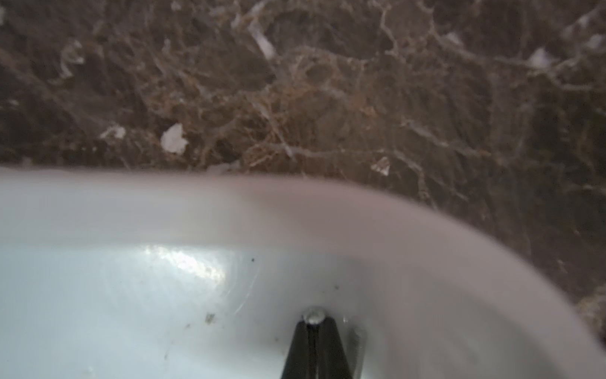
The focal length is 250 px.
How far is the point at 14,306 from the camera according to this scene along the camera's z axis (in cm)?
8.9

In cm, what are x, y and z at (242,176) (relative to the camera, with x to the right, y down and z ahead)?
(-2.1, -0.4, 8.8)

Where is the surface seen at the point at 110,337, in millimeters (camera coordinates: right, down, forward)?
(-70, 50, 93)

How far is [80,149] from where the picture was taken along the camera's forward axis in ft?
0.277

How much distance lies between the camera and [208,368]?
97mm

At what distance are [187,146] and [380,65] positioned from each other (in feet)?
0.226

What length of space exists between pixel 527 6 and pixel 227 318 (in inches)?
5.65

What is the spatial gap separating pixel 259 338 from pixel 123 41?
0.342ft

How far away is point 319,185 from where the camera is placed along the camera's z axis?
89 millimetres

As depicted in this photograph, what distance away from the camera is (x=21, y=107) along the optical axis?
0.082 metres

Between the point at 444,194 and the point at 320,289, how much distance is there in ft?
0.186

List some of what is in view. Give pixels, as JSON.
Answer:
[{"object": "white tray", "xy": [187, 209]}]

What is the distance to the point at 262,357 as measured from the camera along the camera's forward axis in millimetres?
97

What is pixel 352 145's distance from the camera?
0.087m

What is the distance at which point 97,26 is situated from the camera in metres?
0.078
